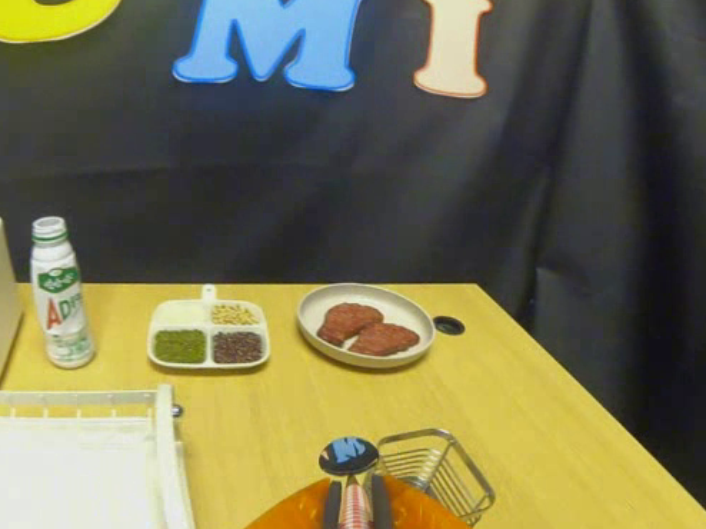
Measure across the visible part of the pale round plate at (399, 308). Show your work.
Real size ≈ 19.5 cm
Opposite edges: (298, 314), (433, 337)
Apparent size = √((433 - 298)² + (337 - 314)²) = 137 px
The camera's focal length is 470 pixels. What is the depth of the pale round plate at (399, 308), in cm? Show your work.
Depth = focal length · real size / apparent size = 470 · 19.5 / 137 = 66.9 cm
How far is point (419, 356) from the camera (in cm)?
60.0
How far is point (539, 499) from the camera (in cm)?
40.7
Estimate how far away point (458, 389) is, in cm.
57.5
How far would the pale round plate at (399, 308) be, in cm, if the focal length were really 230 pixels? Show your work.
Depth = focal length · real size / apparent size = 230 · 19.5 / 137 = 32.7 cm
